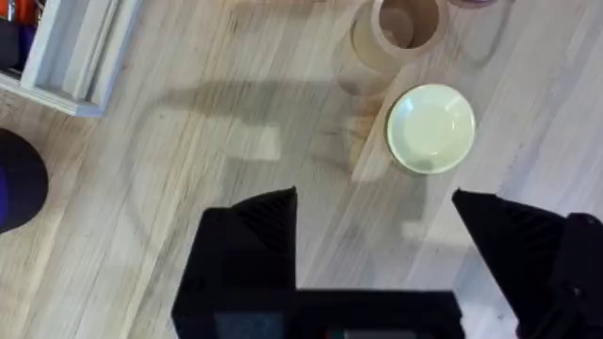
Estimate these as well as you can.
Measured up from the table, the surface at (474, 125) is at 0 mm.
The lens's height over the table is 312 mm.
